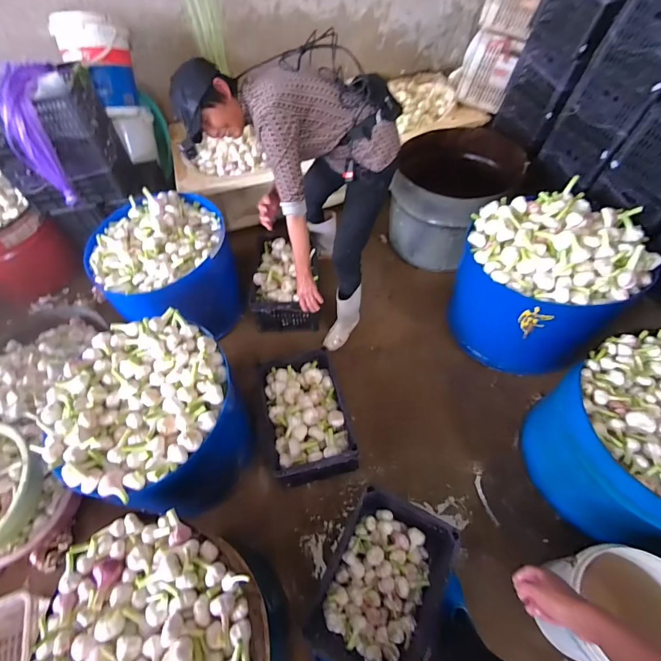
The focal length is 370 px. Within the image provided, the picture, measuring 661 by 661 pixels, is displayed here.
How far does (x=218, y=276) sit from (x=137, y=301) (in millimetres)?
356

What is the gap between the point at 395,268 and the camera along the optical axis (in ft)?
7.139

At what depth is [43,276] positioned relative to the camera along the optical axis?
5.897ft

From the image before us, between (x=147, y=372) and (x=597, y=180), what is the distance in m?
1.895

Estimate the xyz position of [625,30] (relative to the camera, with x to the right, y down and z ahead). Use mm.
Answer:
(1011, -1034, 1382)

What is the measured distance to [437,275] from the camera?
2081 mm

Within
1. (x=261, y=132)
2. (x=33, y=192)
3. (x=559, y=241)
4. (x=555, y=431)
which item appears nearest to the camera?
(x=261, y=132)

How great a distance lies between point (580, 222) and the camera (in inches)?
55.68

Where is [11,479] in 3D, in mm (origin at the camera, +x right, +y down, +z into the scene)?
(-970, 455, 1039)

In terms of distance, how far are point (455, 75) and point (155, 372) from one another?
2.287 m

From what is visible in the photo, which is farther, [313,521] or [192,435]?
[313,521]

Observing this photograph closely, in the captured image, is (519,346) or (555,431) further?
(519,346)

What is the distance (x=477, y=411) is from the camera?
1650mm

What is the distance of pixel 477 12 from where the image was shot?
219.3cm

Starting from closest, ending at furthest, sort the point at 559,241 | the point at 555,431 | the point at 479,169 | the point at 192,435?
the point at 192,435 → the point at 555,431 → the point at 559,241 → the point at 479,169

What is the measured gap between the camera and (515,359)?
60.98 inches

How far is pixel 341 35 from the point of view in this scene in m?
2.099

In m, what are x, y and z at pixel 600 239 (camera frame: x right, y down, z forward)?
(0.925, -0.310, 1.352)

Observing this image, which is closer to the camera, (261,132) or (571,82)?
(261,132)

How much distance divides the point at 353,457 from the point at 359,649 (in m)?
0.528

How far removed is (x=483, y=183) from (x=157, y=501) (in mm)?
2022

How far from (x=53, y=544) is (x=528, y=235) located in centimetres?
202.5

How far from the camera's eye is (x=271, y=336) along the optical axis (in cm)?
176.4
